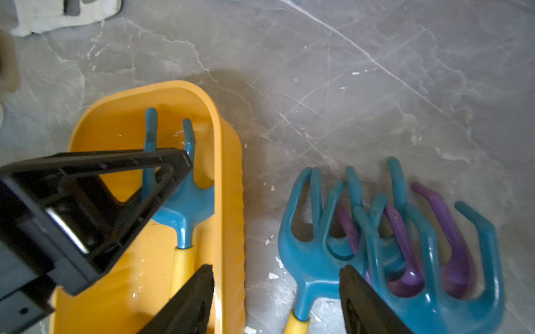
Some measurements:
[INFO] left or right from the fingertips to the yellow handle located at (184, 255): left
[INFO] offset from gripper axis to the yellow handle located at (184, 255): 8 cm left, 6 cm down
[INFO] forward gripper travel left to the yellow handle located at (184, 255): 6 cm
